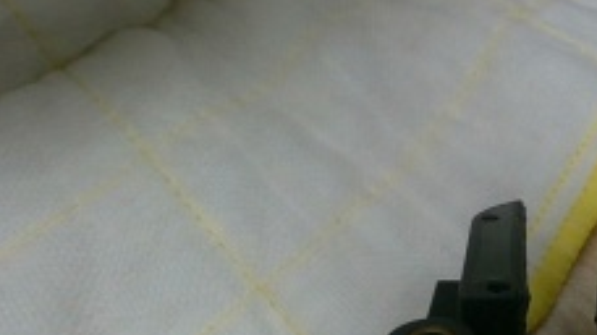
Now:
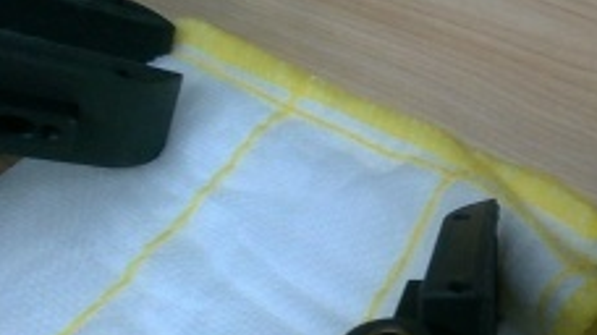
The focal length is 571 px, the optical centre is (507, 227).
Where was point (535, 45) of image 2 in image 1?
out of view
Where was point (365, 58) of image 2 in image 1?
out of view
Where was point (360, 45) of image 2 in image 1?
out of view
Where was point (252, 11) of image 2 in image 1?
out of view
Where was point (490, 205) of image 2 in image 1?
on the gripper
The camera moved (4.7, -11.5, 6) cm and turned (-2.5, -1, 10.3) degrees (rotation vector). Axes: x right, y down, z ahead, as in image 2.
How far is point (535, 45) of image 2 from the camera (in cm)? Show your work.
Match in image 1: out of view, so can't triangulate
Depth ≈ 14.6 cm
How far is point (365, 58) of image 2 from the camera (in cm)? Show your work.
Match in image 1: out of view, so can't triangulate
Depth ≈ 14.7 cm
